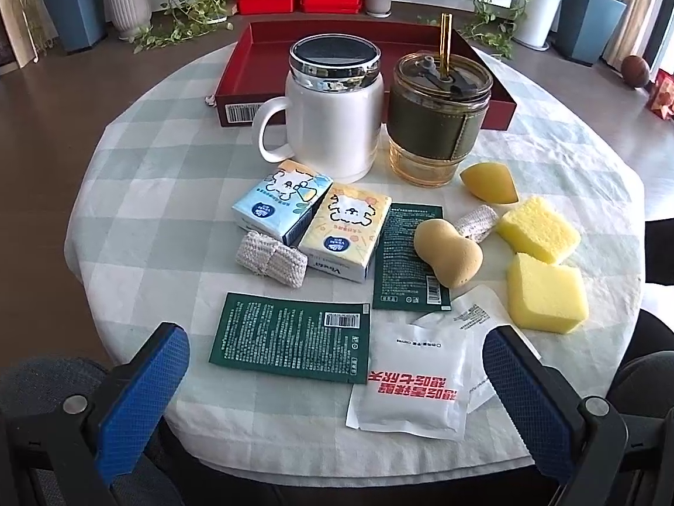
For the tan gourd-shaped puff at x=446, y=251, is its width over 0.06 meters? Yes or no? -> no
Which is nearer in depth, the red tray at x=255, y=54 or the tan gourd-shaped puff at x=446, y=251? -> the tan gourd-shaped puff
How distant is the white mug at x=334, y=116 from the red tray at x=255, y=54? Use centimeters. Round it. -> 32 centimeters
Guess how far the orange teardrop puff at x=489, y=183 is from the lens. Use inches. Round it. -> 12 inches
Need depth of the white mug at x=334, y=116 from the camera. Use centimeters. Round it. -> 28 centimeters
